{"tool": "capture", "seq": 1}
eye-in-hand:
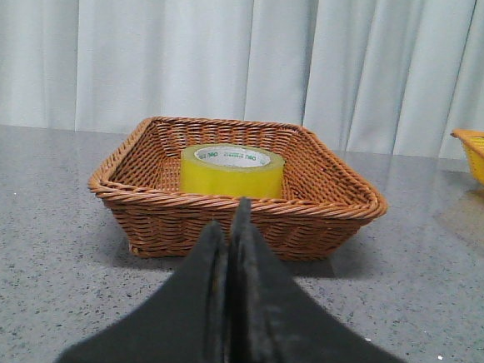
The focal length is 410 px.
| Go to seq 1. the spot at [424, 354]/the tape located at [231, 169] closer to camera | spot at [424, 354] |
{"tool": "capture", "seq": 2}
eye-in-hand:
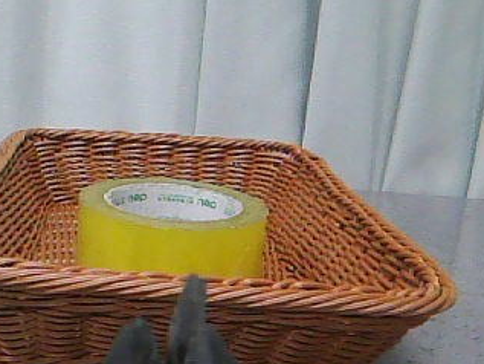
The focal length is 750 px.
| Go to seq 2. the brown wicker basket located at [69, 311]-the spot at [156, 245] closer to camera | brown wicker basket located at [69, 311] |
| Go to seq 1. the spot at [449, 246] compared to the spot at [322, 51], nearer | spot at [449, 246] |
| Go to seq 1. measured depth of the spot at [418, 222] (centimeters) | 48.5 |
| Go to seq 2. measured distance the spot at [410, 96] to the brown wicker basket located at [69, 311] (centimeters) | 58.1 |
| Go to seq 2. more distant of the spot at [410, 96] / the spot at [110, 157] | spot at [410, 96] |
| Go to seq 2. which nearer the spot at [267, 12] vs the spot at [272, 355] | spot at [272, 355] |
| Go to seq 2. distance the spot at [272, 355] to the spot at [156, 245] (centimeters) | 8.8 |
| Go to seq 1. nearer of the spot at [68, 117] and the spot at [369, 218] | spot at [369, 218] |
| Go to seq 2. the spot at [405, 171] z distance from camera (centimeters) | 83.7 |
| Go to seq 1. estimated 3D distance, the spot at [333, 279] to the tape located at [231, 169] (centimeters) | 13.3 |
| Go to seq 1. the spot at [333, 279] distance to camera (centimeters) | 34.3 |
